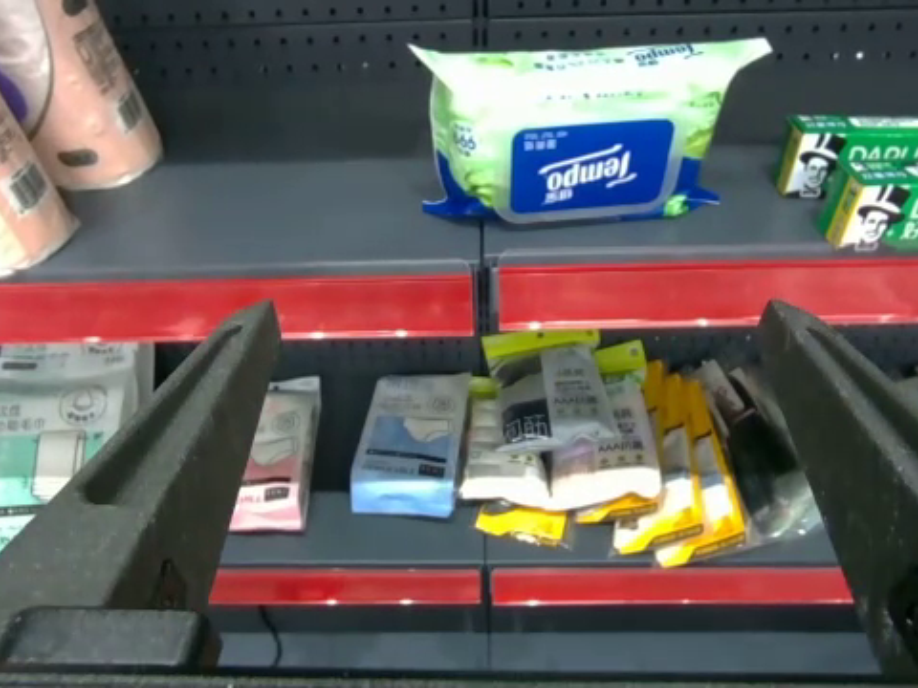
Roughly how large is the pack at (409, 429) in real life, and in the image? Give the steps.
Real span ≈ 17.5 cm
Edge pixels: (399, 513), (417, 376)
Span in the image = sqrt((417 - 399)^2 + (513 - 376)^2) = 138 px
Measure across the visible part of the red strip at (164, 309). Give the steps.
Real span ≈ 3.8 cm
Edge pixels: (164, 281), (165, 338)
Span in the image = sqrt((165 - 164)^2 + (338 - 281)^2) = 57 px
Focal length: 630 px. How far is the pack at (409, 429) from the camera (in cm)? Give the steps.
Distance from the camera = focal length * real span / span in the image = 630 * 17.5 / 138 = 79.9 cm
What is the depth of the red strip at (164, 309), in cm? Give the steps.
Distance from the camera = focal length * real span / span in the image = 630 * 3.8 / 57 = 42.0 cm
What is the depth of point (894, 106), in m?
0.555
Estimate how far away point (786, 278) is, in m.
0.382
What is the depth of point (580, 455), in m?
0.717
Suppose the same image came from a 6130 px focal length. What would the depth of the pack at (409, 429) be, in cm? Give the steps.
Distance from the camera = focal length * real span / span in the image = 6130 * 17.5 / 138 = 777.4 cm
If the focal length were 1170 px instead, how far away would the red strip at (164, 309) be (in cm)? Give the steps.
Distance from the camera = focal length * real span / span in the image = 1170 * 3.8 / 57 = 78.0 cm
